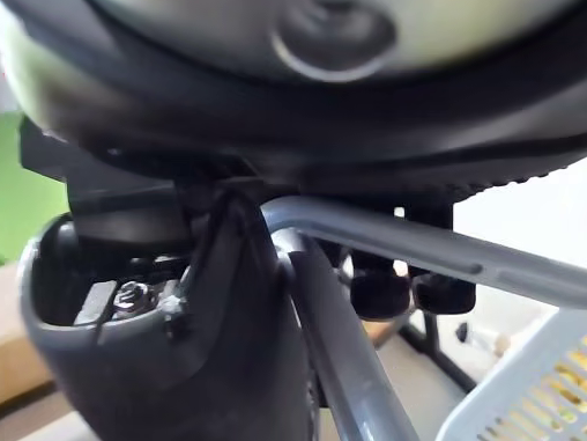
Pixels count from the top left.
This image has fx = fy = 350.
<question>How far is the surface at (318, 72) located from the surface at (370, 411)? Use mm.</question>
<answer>Around 65 mm</answer>
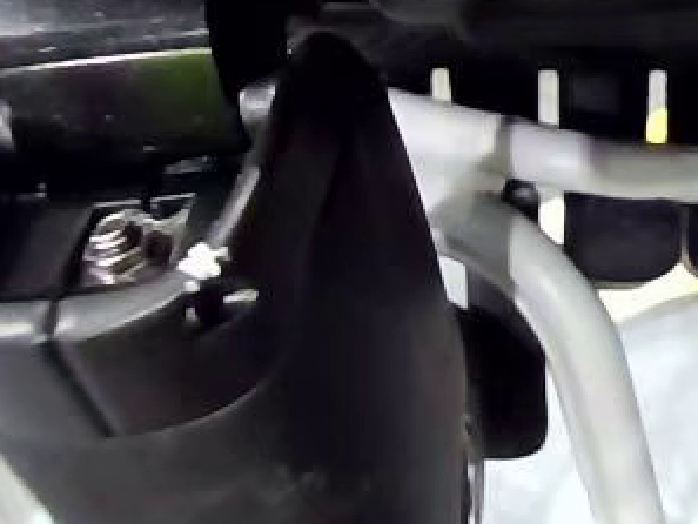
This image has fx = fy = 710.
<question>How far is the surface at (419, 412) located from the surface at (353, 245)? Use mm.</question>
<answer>Around 20 mm</answer>
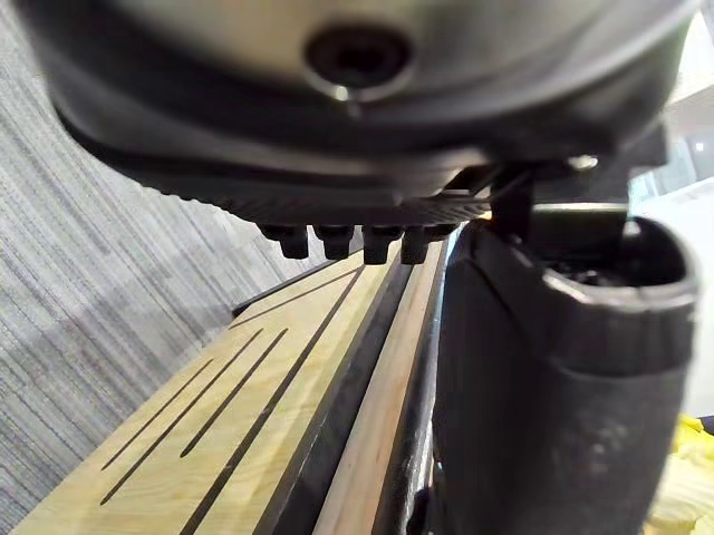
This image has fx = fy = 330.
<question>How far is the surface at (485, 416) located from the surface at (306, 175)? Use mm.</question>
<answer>Around 50 mm</answer>
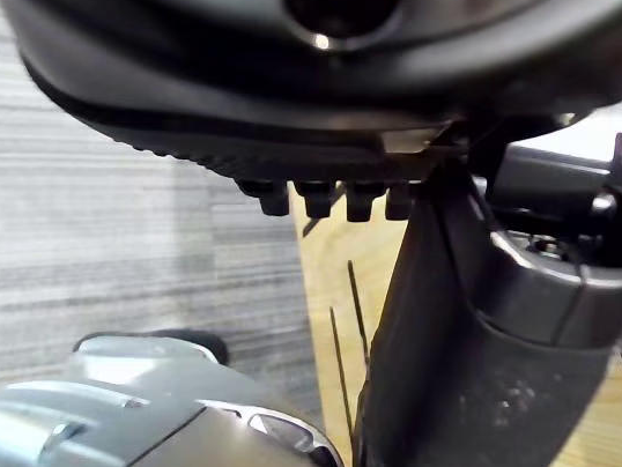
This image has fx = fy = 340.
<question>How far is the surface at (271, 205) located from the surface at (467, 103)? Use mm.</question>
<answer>Around 67 mm</answer>
